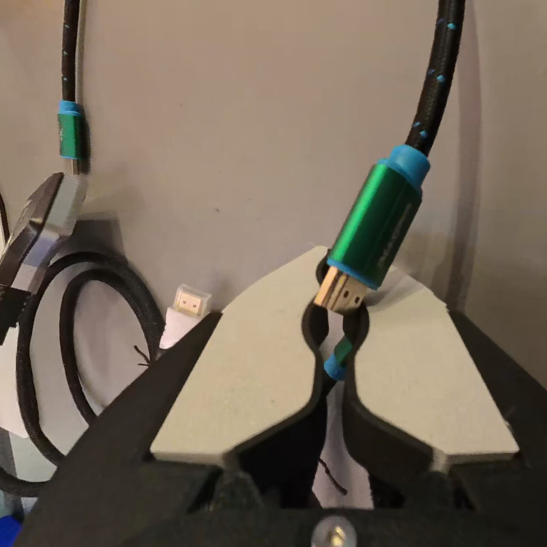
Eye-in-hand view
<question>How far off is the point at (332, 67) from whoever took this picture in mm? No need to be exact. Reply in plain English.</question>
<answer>The point at (332, 67) lies at roughly 143 mm from the camera.</answer>
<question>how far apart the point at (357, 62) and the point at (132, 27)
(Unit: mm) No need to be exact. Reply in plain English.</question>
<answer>The real-world distance between the point at (357, 62) and the point at (132, 27) is approximately 140 mm.</answer>
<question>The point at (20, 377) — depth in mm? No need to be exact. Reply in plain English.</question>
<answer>Judging by eye, the point at (20, 377) is 289 mm from the camera.</answer>
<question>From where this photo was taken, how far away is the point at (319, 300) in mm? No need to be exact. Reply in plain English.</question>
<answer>Seen from the camera, the point at (319, 300) lies at a depth of 90 mm.</answer>
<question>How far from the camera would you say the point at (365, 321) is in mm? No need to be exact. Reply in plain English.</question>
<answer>In this image, the depth of the point at (365, 321) is roughly 90 mm.</answer>
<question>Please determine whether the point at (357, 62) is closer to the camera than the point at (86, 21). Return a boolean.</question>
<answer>True</answer>
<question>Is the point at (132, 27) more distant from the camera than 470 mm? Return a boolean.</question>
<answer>False</answer>
